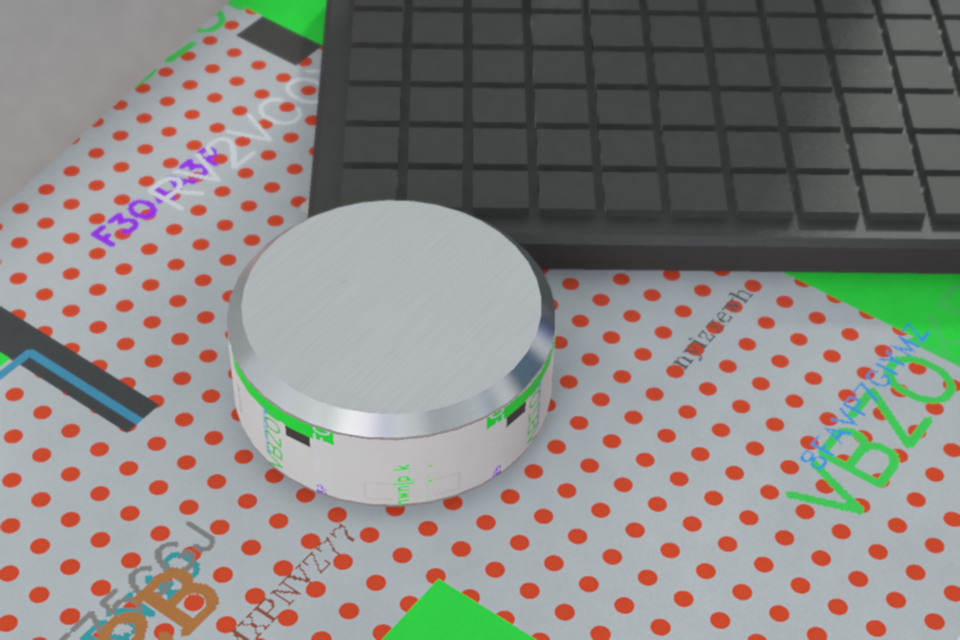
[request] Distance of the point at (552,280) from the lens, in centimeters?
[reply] 52.9
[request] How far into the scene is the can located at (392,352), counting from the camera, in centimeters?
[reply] 46.0
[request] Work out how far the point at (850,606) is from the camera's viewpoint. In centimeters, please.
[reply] 45.2
